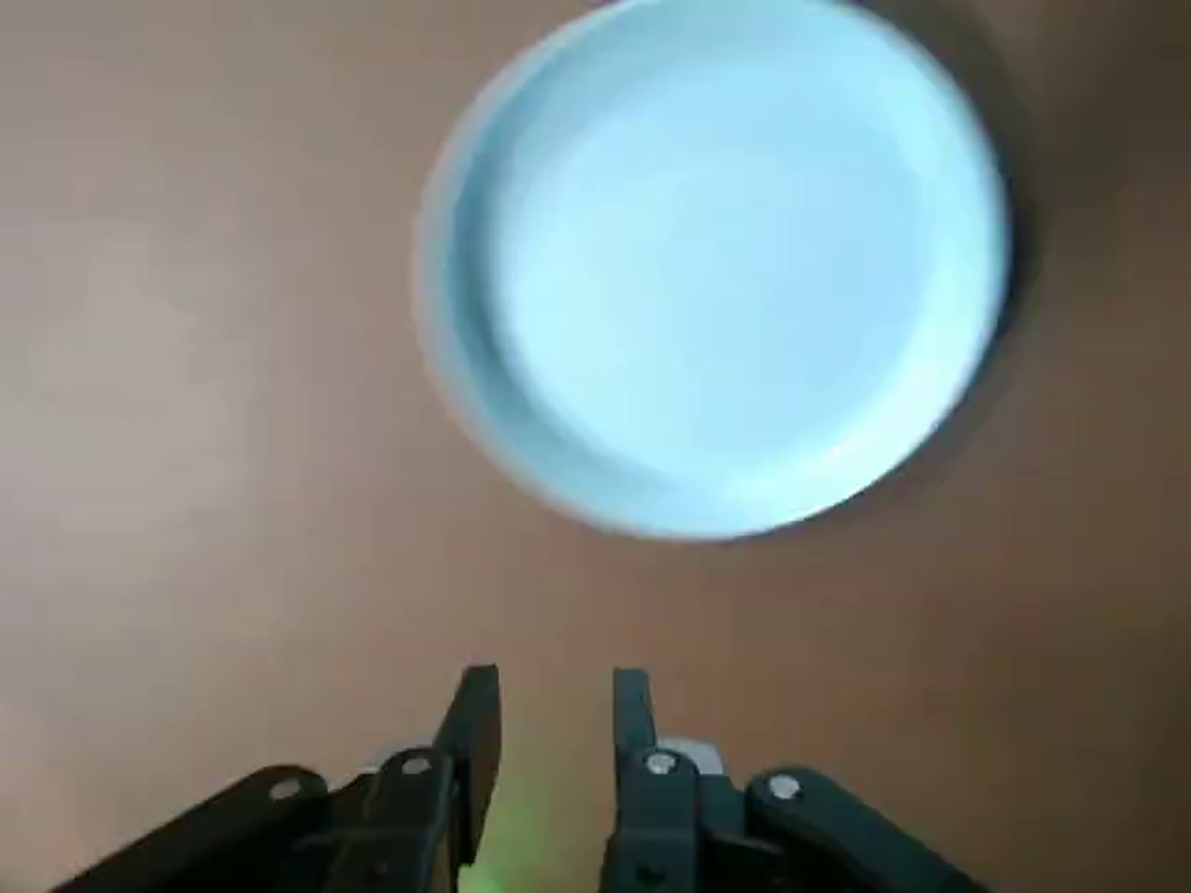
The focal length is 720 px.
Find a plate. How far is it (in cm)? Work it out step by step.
Pixel: (719, 259)
Opposite edges: (417, 269), (1009, 269)
Span in pixels = 1009 − 417 = 592 px
True span ≈ 19.7 cm
Distance from the camera = focal length × true span / span in pixels = 720 × 19.7 / 592 = 24.0 cm
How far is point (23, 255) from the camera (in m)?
0.259
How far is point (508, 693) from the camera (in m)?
0.353
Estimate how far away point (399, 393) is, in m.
0.274
